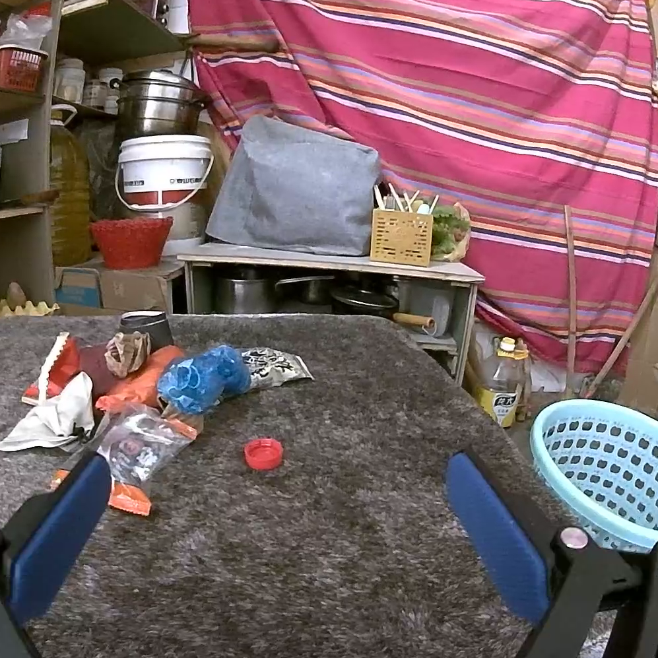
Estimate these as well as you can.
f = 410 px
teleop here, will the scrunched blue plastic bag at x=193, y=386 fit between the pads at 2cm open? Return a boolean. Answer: false
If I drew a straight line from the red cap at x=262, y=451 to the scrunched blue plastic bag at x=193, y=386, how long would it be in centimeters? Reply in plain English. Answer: The vector from the red cap at x=262, y=451 to the scrunched blue plastic bag at x=193, y=386 has a length of 7.9cm.
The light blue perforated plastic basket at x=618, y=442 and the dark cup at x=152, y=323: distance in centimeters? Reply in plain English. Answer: The straight-line distance between the light blue perforated plastic basket at x=618, y=442 and the dark cup at x=152, y=323 is 60.4cm.
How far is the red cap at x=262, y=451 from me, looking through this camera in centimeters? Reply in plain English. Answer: From the viewpoint of this photo, the red cap at x=262, y=451 is 32.7cm away.
